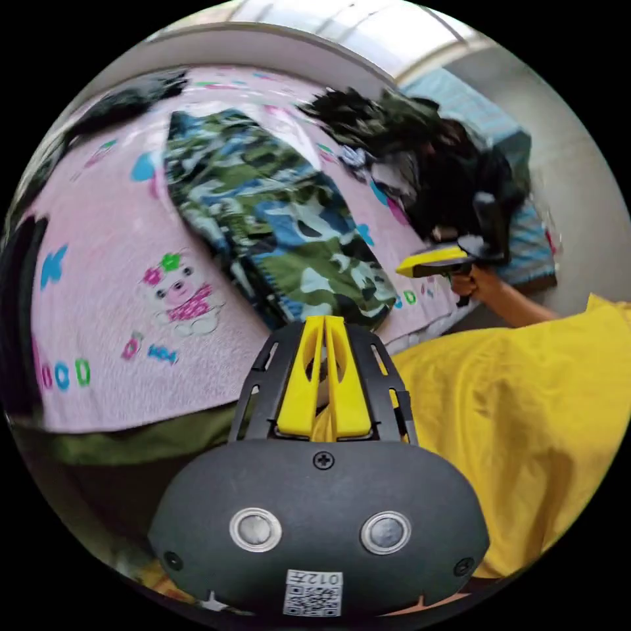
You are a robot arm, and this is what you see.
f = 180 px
How far back from the lens is the surface at x=152, y=307? Reply in plain English.
Maybe 21.1 centimetres.
How far back from the lens is the surface at x=383, y=424? Reply in plain English.
Maybe 6.2 centimetres.
How far back from the lens is the surface at x=266, y=405? Reply in plain English.
Maybe 6.9 centimetres.
